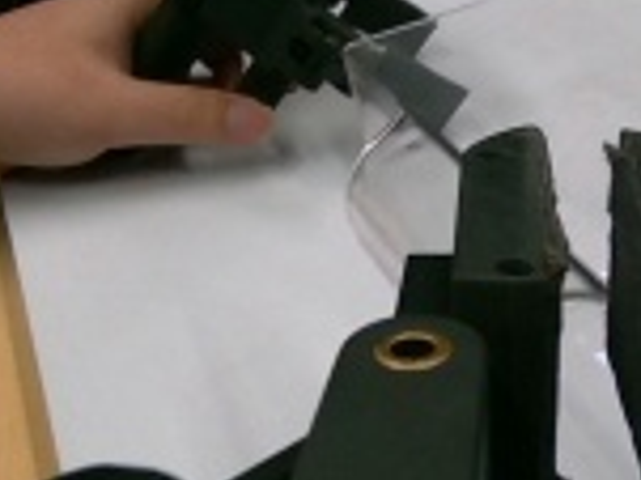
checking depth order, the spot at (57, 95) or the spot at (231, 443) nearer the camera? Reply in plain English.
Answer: The spot at (231, 443) is the nearer one.
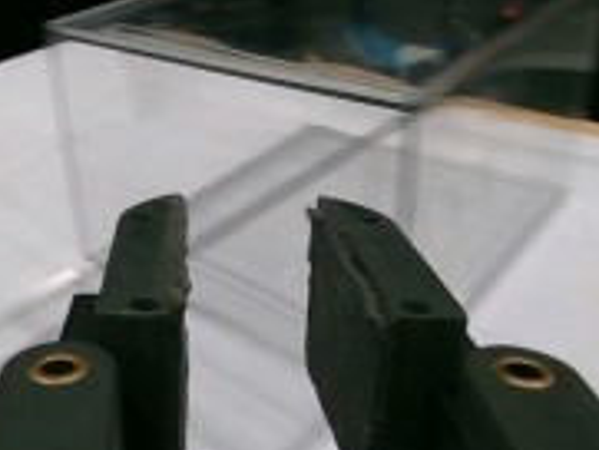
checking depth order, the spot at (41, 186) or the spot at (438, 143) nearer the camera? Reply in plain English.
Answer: The spot at (438, 143) is the nearer one.
